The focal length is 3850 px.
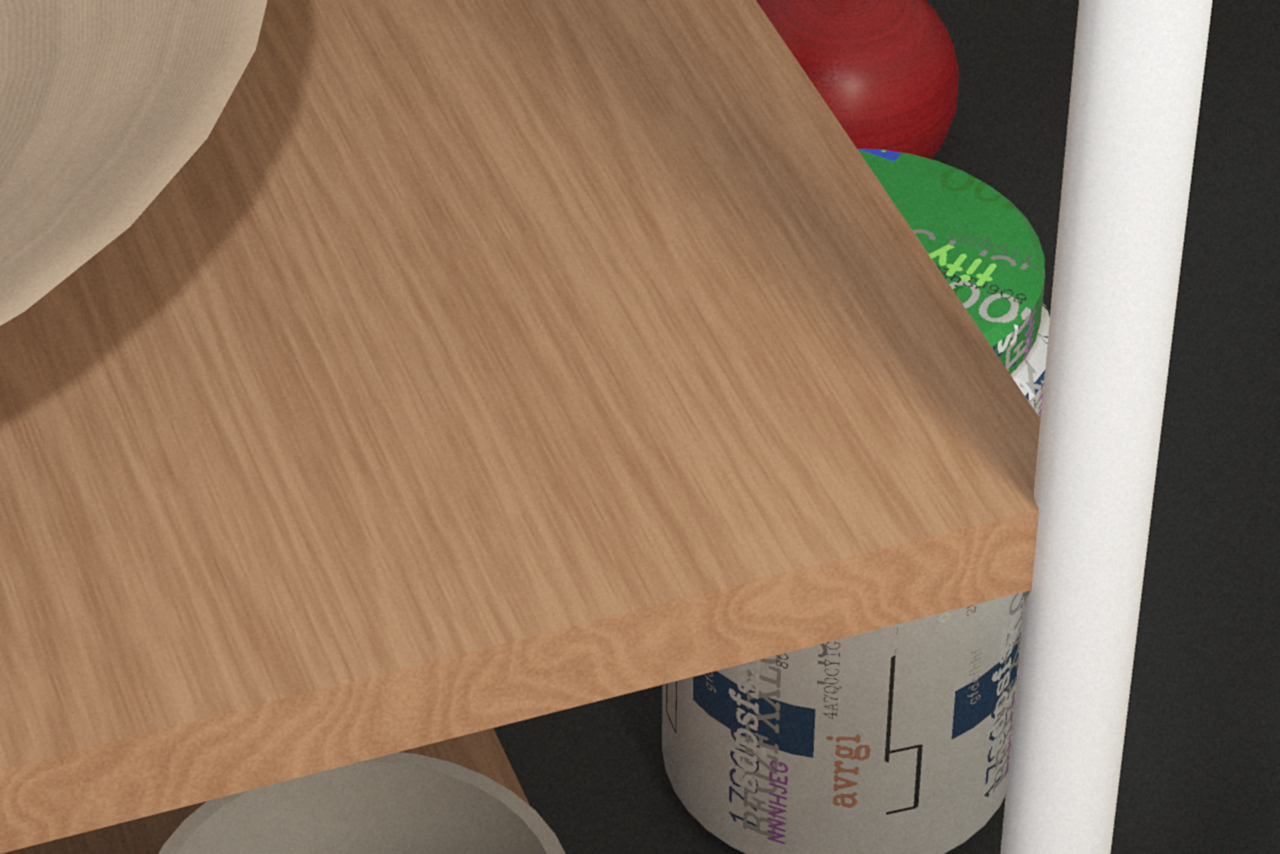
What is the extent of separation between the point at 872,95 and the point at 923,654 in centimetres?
22.3

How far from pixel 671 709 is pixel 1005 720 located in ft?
0.227

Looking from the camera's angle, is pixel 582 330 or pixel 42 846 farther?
pixel 42 846

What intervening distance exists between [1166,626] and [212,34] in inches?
16.35

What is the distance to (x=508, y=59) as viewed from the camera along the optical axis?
53.0cm

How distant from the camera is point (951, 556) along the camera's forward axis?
0.460 metres

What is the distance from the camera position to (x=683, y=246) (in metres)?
0.499

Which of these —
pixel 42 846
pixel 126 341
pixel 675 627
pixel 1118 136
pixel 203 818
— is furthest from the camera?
pixel 42 846

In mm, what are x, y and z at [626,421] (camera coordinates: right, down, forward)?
(-2, -1, 473)

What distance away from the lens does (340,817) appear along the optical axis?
690 mm

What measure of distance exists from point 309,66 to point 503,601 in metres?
0.111

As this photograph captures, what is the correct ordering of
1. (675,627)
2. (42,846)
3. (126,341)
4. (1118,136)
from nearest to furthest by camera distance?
(1118,136) < (675,627) < (126,341) < (42,846)

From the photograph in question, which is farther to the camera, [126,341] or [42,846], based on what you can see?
[42,846]

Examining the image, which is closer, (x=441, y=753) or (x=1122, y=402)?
(x=1122, y=402)

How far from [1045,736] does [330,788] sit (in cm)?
23.1

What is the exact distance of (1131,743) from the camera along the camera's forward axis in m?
0.833

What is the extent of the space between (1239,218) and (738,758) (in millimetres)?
260

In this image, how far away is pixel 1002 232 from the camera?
0.741 meters

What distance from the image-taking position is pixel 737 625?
455mm

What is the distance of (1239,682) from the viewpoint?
847mm

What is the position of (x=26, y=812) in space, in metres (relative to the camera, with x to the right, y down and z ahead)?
(-0.069, 0.043, 0.433)

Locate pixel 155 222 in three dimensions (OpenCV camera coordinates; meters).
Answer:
(-0.063, -0.027, 0.502)

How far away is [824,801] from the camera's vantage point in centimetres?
78.1
